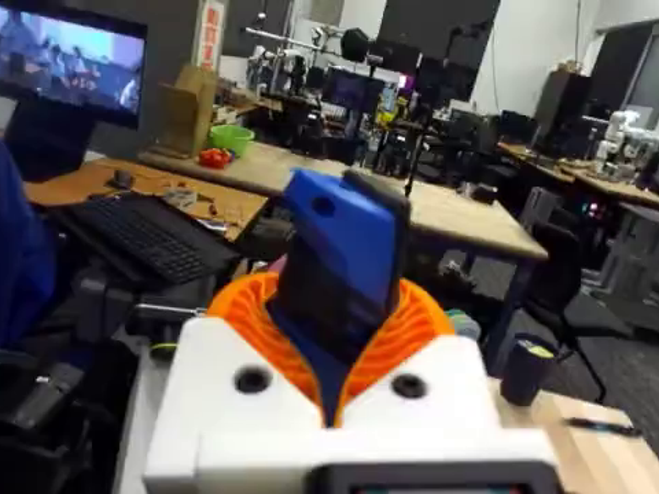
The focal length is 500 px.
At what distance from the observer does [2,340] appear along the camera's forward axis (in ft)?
4.699

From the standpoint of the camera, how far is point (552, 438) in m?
0.797

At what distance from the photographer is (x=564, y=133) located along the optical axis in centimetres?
454.9

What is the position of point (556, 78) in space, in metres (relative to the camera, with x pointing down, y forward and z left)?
(-1.569, 4.697, -2.112)

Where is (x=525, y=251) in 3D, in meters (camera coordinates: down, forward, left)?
(0.019, 2.049, -0.789)

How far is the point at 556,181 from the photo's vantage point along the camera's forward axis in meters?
4.020

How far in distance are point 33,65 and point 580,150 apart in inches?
165.69

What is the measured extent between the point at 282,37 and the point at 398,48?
52.57 inches

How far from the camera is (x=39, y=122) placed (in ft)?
5.981

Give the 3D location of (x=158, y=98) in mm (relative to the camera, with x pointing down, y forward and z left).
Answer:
(-643, 2137, 737)

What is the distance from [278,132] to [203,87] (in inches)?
60.87

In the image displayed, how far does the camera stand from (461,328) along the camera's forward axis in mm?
1164

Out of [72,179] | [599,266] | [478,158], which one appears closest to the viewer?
[72,179]

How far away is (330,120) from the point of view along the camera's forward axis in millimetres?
4192

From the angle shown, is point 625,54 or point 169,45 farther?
point 625,54

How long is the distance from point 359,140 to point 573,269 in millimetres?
2254

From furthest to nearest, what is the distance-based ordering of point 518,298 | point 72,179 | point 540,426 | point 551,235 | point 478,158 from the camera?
point 478,158 → point 551,235 → point 518,298 → point 72,179 → point 540,426

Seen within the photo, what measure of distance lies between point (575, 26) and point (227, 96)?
4112 mm

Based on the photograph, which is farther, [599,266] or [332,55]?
[332,55]

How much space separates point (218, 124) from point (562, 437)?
2.325 m

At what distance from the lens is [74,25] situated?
1.694m

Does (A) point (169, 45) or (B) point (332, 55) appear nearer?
(A) point (169, 45)

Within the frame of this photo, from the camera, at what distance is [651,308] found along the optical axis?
11.311ft
